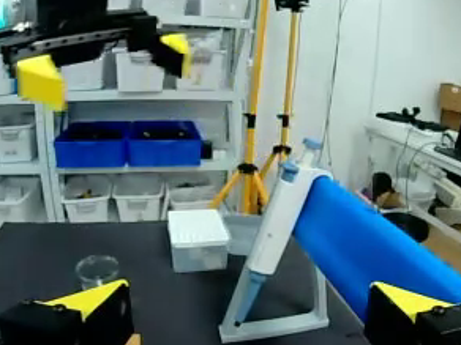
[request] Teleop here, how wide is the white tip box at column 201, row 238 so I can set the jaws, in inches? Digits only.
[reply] 4.1
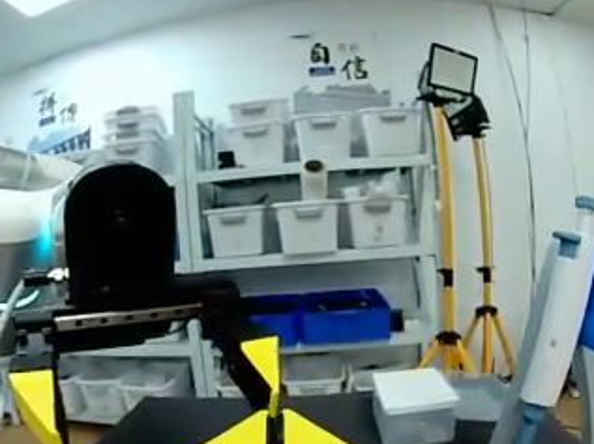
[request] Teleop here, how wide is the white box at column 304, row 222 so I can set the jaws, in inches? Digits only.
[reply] 9.7
